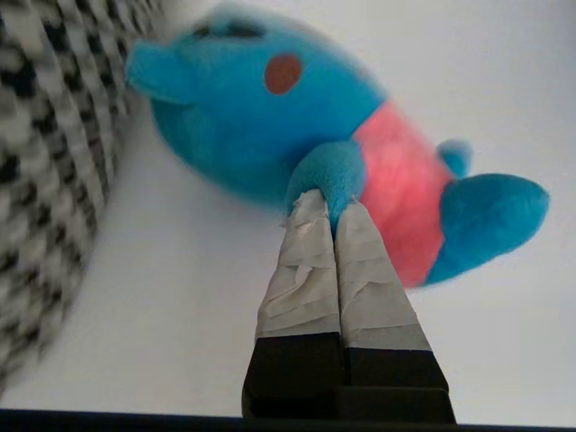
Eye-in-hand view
**Question:** Tell me how far into the scene the blue plush toy near (290, 128) sits, measured from the camera.
Options: 22 cm | 16 cm | 11 cm | 8 cm
**Answer:** 16 cm

**Question:** At what distance from the camera does point (228, 349) appear?
Options: 22 cm | 13 cm
**Answer:** 22 cm

**Question:** Say whether point (153, 187) sits closer to the lens than point (380, 132) does.
Options: Yes | No
**Answer:** No

**Question:** Farther one, point (8, 140) or point (277, 180)?
Options: point (8, 140) | point (277, 180)
**Answer:** point (277, 180)

**Question:** How far is the blue plush toy near (290, 128) located from point (177, 251)?
Options: 12 cm | 6 cm
**Answer:** 12 cm

**Question:** Which has more distance from the camera: point (177, 251) or point (107, 138)?
Options: point (107, 138) | point (177, 251)
**Answer:** point (177, 251)

**Question:** What is the direct line distance between point (107, 138) and point (228, 349)?
Options: 5 cm | 13 cm | 8 cm | 21 cm
**Answer:** 13 cm

**Question:** How far do you reckon point (153, 187) is from point (380, 132)?
Options: 63 cm | 8 cm | 16 cm | 32 cm
**Answer:** 16 cm

